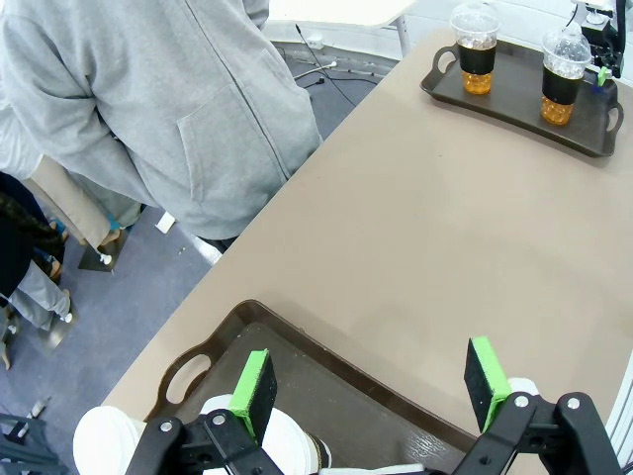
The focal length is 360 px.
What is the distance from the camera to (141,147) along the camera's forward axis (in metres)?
0.482

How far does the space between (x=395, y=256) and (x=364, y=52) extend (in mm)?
2338

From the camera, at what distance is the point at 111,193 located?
1.787 metres

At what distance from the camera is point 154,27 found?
377 millimetres

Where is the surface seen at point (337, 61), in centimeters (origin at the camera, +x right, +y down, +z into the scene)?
(15.9, -132.6, 240.4)

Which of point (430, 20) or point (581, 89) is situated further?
point (430, 20)

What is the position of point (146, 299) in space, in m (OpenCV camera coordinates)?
(-0.849, 0.284, 1.649)

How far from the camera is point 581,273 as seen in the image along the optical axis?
388 mm

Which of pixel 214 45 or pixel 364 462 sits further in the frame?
pixel 214 45

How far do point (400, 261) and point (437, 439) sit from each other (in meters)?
0.234

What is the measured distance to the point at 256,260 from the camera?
53.2 cm

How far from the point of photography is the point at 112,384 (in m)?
1.441

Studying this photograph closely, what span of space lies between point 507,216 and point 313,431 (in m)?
0.389

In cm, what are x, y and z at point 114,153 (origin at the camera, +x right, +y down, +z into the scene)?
(-31.3, -13.8, 48.4)

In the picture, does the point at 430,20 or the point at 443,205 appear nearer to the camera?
the point at 443,205

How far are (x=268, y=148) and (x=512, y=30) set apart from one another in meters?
1.837

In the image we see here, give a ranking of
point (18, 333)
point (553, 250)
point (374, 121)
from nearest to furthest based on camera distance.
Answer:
point (553, 250), point (374, 121), point (18, 333)

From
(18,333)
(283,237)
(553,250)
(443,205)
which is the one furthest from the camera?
(18,333)

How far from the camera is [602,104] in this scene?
0.518m

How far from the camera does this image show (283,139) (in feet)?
2.029

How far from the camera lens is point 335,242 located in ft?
1.681

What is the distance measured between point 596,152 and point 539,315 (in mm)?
310

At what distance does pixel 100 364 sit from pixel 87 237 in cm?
72.0
